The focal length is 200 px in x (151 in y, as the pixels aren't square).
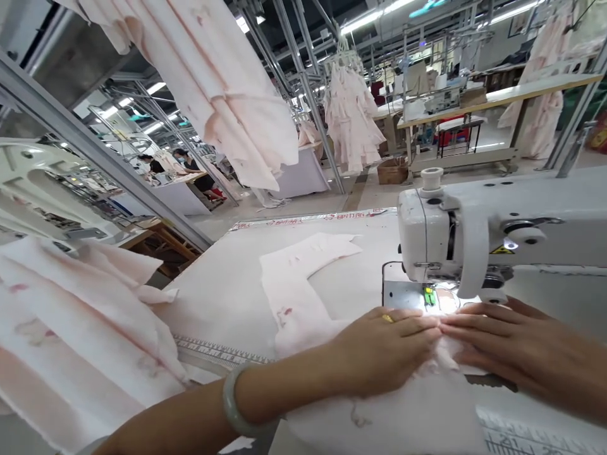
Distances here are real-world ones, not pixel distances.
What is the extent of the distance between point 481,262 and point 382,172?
2.332 metres

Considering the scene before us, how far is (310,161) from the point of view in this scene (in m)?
2.248

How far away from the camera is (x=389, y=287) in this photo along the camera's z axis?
0.326 metres

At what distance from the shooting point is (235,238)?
0.653 m

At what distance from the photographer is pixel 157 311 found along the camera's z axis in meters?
0.461

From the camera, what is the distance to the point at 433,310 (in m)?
0.272

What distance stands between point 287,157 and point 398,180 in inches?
84.84

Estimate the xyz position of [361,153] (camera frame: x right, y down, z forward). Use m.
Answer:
(0.616, -1.045, 2.075)

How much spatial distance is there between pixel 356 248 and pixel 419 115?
75.89 inches

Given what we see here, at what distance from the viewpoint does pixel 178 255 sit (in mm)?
1813

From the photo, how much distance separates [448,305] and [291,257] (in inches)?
11.73

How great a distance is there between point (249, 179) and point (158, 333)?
0.535m

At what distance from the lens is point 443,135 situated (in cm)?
253.9

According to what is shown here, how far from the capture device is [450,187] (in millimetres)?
176

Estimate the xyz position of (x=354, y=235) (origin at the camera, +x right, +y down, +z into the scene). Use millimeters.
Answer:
(123, 25, 469)

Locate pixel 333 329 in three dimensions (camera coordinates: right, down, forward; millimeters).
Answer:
(42, 189, 278)

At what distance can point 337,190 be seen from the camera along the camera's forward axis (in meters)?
2.567
